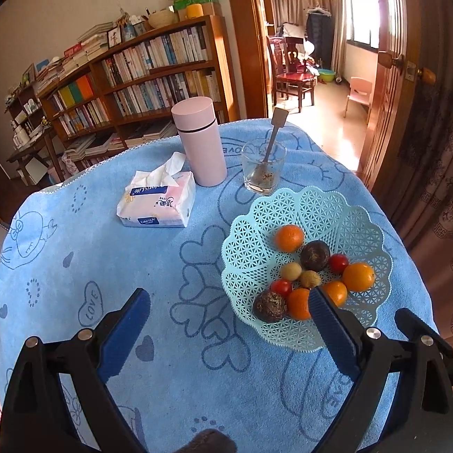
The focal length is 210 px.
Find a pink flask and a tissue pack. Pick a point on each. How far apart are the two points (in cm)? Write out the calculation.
Pink flask: pixel (199, 141), depth ≈ 31.3 cm
Tissue pack: pixel (158, 202), depth ≈ 32.2 cm
Offset in the image plane ≈ 11.5 cm
Depth offset = 32.2 − 31.3 = 0.9 cm
Total distance = √(offset in the image plane² + depth offset²) = √(11.5² + 0.9²) = 11.5 cm
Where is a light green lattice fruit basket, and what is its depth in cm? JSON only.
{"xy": [255, 240], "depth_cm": 29.6}
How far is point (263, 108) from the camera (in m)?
1.184
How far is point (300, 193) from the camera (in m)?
0.294
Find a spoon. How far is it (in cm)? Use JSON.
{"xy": [263, 167], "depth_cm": 31.7}
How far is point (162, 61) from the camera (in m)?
0.874
